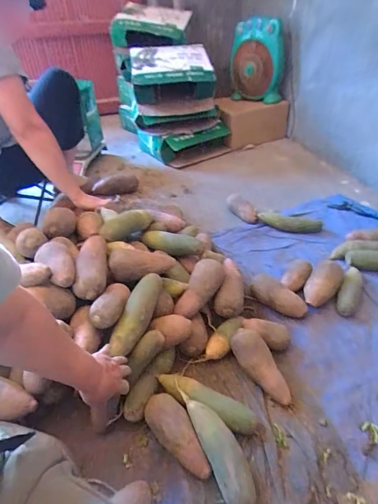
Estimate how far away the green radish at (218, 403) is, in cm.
68.9
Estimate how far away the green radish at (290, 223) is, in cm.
119.7
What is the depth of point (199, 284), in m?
0.807
